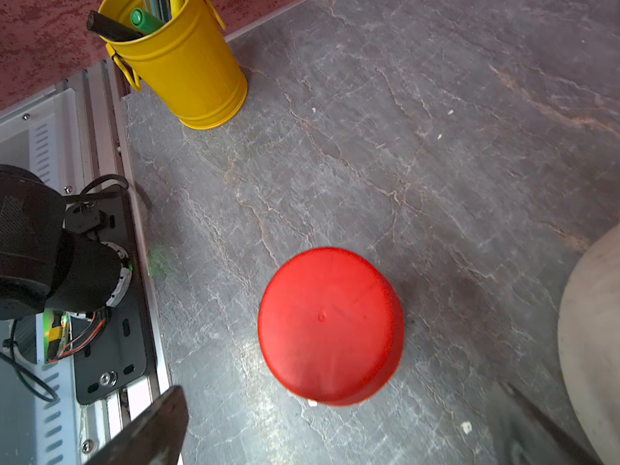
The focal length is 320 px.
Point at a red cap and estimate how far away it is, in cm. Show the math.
Pixel: (331, 312)
Edges: (278, 380), (382, 275)
Size in the image = √((382 − 278)² + (380 − 275)²) = 148 px
Physical size ≈ 6.4 cm
Depth = focal length × physical size / size in the image = 320 × 6.4 / 148 = 13.8 cm
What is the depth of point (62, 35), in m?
0.415
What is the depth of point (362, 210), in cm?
30.6
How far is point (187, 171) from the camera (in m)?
0.360
